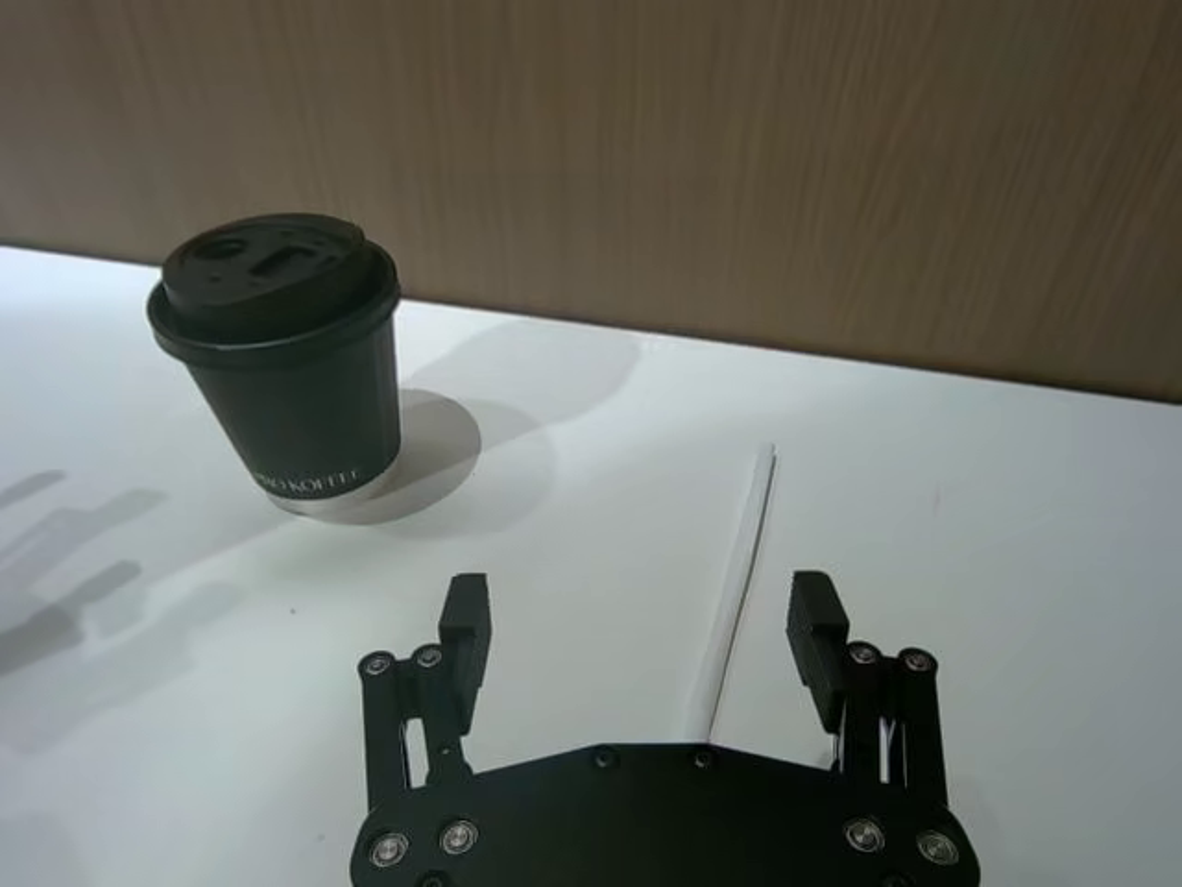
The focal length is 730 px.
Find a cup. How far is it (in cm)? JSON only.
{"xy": [272, 305], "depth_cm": 24.4}
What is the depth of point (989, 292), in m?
0.362
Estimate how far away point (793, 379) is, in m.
0.393
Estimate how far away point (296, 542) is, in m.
0.302
